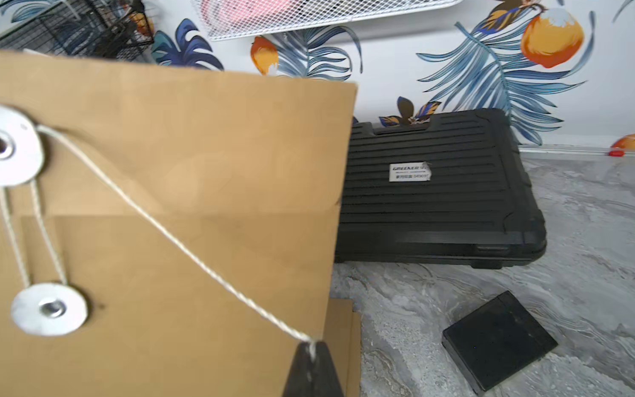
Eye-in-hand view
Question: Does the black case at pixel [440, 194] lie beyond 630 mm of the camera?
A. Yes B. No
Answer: B

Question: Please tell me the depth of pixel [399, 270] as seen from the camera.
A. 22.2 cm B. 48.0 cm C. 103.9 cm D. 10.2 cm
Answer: B

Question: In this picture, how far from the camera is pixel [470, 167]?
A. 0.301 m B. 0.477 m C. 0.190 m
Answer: B

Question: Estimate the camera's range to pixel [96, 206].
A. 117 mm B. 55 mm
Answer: A

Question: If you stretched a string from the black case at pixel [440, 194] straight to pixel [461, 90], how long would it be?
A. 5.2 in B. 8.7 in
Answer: B

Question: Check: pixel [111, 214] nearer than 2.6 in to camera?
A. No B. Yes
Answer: A

